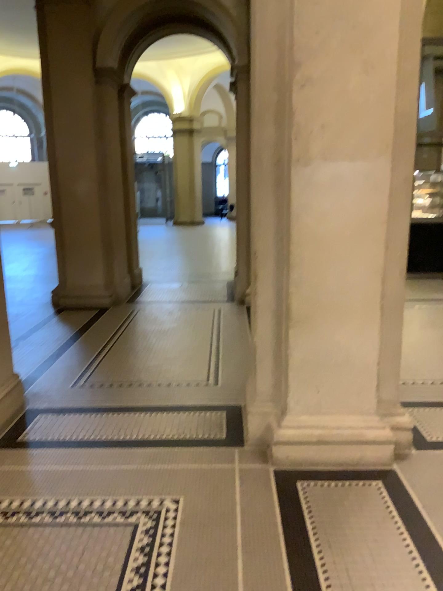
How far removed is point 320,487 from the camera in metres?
2.66

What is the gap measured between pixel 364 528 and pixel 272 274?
4.52 feet

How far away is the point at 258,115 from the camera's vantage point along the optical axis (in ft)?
9.20

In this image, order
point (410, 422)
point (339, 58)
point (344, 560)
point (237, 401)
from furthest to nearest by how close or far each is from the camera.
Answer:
1. point (237, 401)
2. point (410, 422)
3. point (339, 58)
4. point (344, 560)

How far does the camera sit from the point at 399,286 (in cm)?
297

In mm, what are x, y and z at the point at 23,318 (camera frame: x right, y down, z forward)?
(-1997, 299, 4965)

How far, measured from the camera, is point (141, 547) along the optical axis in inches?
87.9

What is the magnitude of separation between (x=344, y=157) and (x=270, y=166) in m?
0.40

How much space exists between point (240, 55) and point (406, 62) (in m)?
0.93

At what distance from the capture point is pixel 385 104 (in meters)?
2.59

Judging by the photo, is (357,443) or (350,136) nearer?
(350,136)

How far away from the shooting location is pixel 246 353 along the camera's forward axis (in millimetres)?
4676

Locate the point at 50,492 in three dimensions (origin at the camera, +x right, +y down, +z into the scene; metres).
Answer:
(-0.92, 1.10, 2.66)

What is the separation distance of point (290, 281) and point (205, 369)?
1832mm

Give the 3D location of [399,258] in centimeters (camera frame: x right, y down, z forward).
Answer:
(107, -18, 294)

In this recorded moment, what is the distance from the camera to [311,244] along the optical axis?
2750 millimetres

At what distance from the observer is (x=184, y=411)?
141 inches

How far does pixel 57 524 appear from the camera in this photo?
2.41 metres

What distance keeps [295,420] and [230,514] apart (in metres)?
0.71

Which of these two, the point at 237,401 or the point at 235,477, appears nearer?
the point at 235,477

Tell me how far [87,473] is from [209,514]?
0.81 meters

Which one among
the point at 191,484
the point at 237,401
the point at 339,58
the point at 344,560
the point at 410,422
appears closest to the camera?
the point at 344,560

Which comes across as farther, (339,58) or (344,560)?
(339,58)
